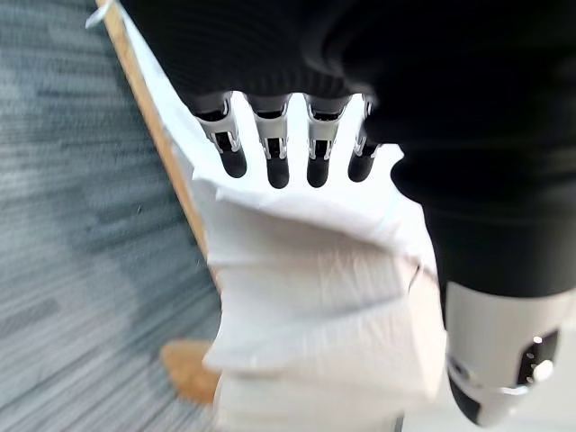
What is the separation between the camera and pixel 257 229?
40.4 centimetres

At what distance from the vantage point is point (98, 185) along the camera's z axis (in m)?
0.594

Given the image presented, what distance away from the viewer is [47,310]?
50.8 centimetres

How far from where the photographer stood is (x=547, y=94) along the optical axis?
42 mm

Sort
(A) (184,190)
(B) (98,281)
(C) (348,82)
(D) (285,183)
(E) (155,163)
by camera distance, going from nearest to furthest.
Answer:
(C) (348,82) < (D) (285,183) < (A) (184,190) < (B) (98,281) < (E) (155,163)

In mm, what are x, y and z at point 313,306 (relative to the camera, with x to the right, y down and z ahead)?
(28, 107, 405)

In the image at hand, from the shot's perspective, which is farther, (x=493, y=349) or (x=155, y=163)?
(x=155, y=163)

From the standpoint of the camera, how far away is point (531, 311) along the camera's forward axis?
0.201ft

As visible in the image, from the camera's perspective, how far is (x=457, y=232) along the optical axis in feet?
0.207

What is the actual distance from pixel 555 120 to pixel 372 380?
0.390m

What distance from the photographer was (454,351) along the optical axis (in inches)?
3.11

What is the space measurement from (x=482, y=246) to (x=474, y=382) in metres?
0.042

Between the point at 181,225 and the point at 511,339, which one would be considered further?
the point at 181,225

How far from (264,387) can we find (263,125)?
1.344 ft

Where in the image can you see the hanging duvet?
(316, 297)

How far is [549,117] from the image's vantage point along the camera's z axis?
0.143 feet

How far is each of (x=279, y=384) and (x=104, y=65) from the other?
0.741 metres

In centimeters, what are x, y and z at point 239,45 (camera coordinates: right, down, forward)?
(-1.2, -4.1, 6.2)
